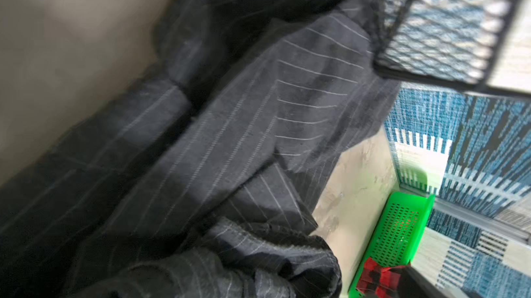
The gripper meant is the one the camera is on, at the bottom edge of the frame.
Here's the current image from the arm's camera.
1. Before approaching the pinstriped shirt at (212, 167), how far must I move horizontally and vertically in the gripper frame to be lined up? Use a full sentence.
The sideways and vertical offset from the gripper's axis to the pinstriped shirt at (212, 167) is 3.9 cm to the left and 3.2 cm up.
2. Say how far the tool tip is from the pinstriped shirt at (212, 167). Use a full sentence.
From the fingertips, the distance to the pinstriped shirt at (212, 167) comes to 6.2 cm.
